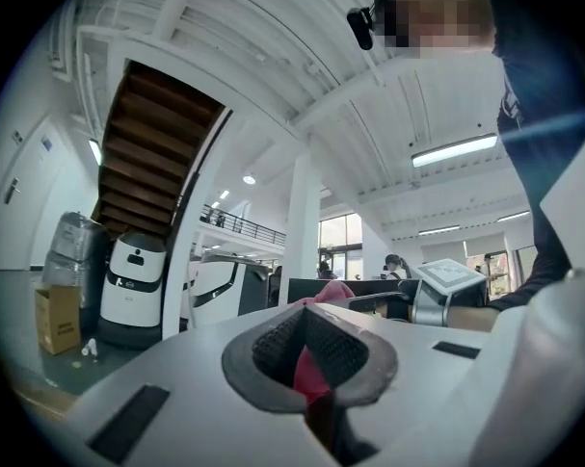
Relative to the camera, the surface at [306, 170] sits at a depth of 59.3 inches.
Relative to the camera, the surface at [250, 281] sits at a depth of 52.2 inches.
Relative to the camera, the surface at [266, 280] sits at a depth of 56.8 inches.
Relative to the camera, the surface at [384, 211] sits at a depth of 125.9 inches.
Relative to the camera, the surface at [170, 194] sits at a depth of 67.4 inches.
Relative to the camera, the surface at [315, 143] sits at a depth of 66.4 inches.
